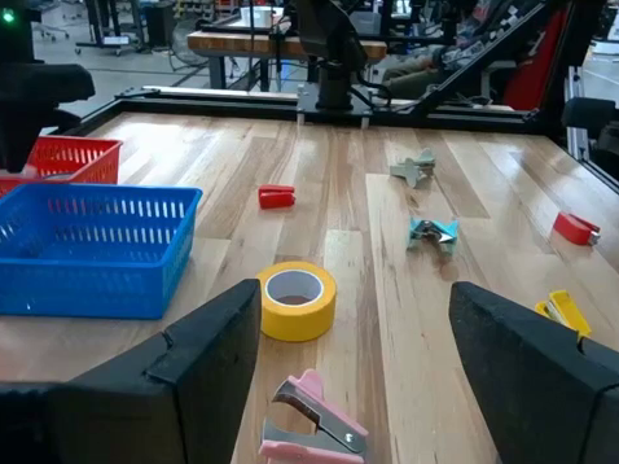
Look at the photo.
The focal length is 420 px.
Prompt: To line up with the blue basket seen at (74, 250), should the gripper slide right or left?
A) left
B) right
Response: A

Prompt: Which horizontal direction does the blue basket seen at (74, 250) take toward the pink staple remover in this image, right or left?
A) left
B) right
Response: B

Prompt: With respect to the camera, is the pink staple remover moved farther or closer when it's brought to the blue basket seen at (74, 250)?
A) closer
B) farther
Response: B

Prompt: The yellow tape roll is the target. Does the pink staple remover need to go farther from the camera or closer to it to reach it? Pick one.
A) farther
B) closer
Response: A

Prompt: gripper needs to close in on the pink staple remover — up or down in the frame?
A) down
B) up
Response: A

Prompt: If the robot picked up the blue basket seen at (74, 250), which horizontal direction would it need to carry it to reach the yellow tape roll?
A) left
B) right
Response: B

